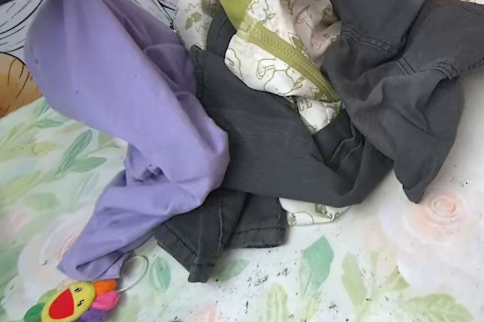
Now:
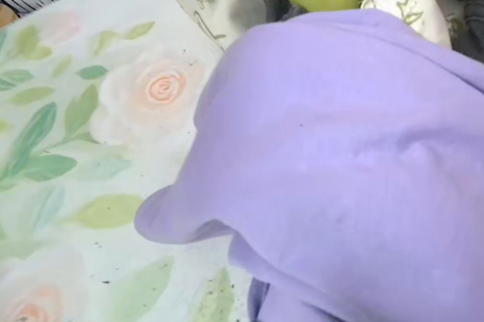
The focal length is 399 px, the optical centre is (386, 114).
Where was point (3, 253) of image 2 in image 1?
[59, 212]
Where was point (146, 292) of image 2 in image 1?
hidden
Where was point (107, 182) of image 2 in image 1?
hidden
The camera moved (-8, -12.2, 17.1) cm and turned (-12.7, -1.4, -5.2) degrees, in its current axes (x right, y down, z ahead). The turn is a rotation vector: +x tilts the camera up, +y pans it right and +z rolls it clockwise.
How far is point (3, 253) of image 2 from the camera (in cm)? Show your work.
Same point in image 1: (59, 212)
Lens distortion: small, but non-square pixels can throw off triangulation
Depth by eye ≈ 27.9 cm
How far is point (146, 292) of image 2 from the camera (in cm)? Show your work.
Same point in image 1: hidden, so can't triangulate
Depth by eye ≈ 25.9 cm
